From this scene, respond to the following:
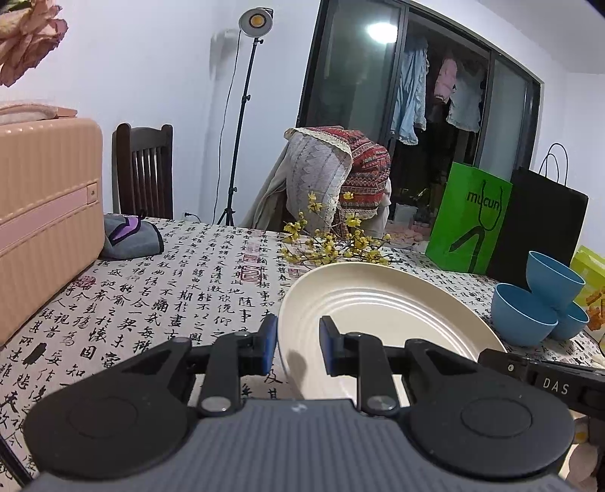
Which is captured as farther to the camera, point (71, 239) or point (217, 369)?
point (71, 239)

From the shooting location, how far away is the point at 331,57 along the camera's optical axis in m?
1.729

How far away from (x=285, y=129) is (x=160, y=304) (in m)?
1.710

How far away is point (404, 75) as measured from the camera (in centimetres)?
229.7

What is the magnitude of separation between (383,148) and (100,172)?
122.4 cm

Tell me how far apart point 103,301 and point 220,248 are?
0.276m

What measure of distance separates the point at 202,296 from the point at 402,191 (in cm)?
377.5

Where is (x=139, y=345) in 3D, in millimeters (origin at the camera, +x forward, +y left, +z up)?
(273, 184, -107)

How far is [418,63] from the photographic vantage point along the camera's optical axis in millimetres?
2187

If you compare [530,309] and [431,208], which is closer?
[530,309]

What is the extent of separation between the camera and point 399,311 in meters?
0.239

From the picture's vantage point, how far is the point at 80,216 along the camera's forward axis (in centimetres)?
32.2

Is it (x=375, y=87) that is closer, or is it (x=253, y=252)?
(x=253, y=252)

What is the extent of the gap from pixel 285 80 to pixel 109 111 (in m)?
1.392

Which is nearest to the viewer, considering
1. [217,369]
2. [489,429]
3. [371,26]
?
[489,429]

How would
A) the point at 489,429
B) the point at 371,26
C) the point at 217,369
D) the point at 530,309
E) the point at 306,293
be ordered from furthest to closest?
the point at 371,26, the point at 530,309, the point at 306,293, the point at 217,369, the point at 489,429

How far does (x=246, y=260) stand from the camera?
0.526 meters

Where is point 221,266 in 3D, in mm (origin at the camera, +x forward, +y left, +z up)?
(487, 140, -25)

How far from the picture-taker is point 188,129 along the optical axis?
4.384 ft

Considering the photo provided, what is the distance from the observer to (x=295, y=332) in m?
0.172

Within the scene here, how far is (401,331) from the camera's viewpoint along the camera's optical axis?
0.723 feet

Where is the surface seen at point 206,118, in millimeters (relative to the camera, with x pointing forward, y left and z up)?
(1615, 607, 868)

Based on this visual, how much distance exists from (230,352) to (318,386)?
0.270ft
